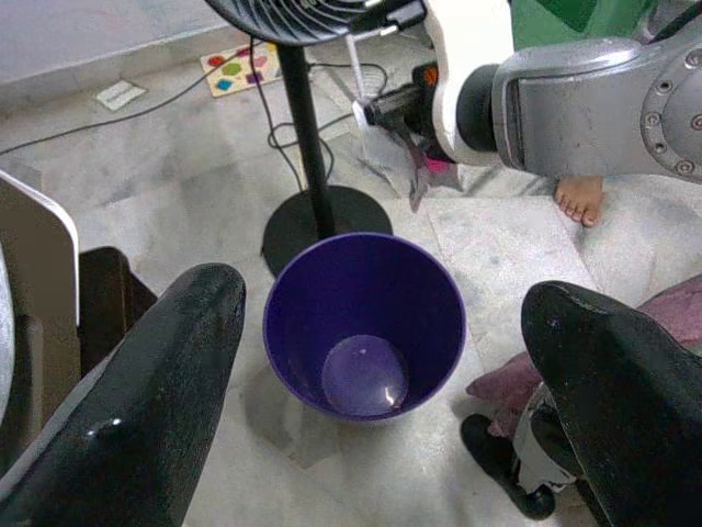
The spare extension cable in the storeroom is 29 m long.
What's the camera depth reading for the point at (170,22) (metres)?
Approximately 1.191 m.
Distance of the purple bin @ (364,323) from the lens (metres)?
Approximately 0.838 m.
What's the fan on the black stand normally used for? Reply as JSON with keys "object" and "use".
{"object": "fan", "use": "moving air to cool people or a room"}
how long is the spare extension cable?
29 m
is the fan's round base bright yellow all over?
No, the base is black.
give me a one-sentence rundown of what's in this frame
A gripper's two dark fingers point toward an open round container on a pale tiled floor, with a stand fan, part of a robot arm and a person's bare foot also in view.
